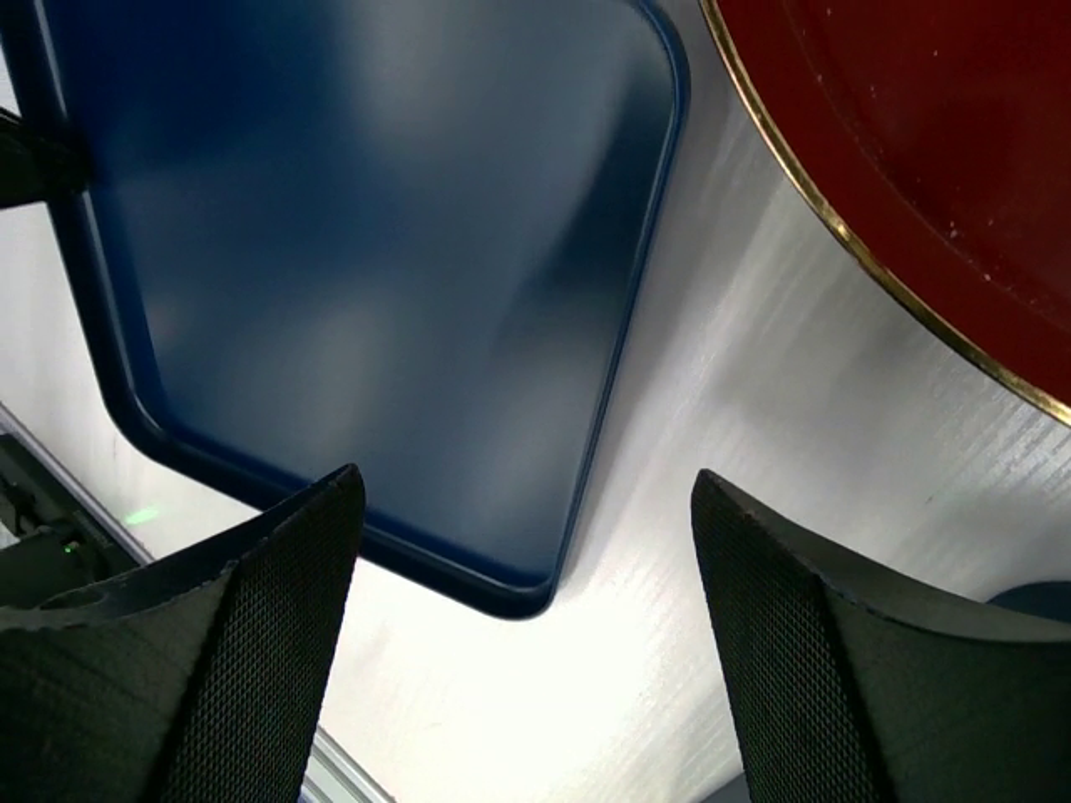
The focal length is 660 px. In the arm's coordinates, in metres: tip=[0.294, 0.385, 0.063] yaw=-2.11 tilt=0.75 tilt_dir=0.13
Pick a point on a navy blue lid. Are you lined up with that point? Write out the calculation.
Navy blue lid: pixel (355, 238)
Going straight down, the gripper lands at: (608, 423)
Offset right in the picture ≈ -0.075 m
Offset up in the picture ≈ 0.049 m
Picture right, in the arm's axes = (cos(yaw), sin(yaw)) = (cos(-2.11), sin(-2.11)) = (-0.513, -0.858)
Picture up, in the arm's axes = (-sin(yaw), cos(yaw)) = (0.858, -0.513)
Move = offset right × picture right + offset up × picture up = -0.075 × (-0.513, -0.858) + 0.049 × (0.858, -0.513) = (0.081, 0.039) m
Target = tip + move = (0.294, 0.385) + (0.081, 0.039) = (0.375, 0.424) m
Distance to move = √(0.081² + 0.039²) = 0.090 m
Lined up (within 0.02 m)? 0.090 ≥ 0.02, so no
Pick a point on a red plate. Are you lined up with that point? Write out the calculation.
Red plate: pixel (912, 116)
Going straight down, the gripper lands at: (608, 423)
Offset right in the picture ≈ 0.064 m
Offset up in the picture ≈ 0.078 m
Picture right, in the arm's axes = (cos(yaw), sin(yaw)) = (cos(-2.11), sin(-2.11)) = (-0.513, -0.858)
Picture up, in the arm's axes = (-sin(yaw), cos(yaw)) = (0.858, -0.513)
Move = offset right × picture right + offset up × picture up = 0.064 × (-0.513, -0.858) + 0.078 × (0.858, -0.513) = (0.034, -0.095) m
Target = tip + move = (0.294, 0.385) + (0.034, -0.095) = (0.328, 0.290) m
Distance to move = √(0.034² + (-0.095)²) = 0.101 m
Lined up (within 0.02 m)? 0.101 ≥ 0.02, so no
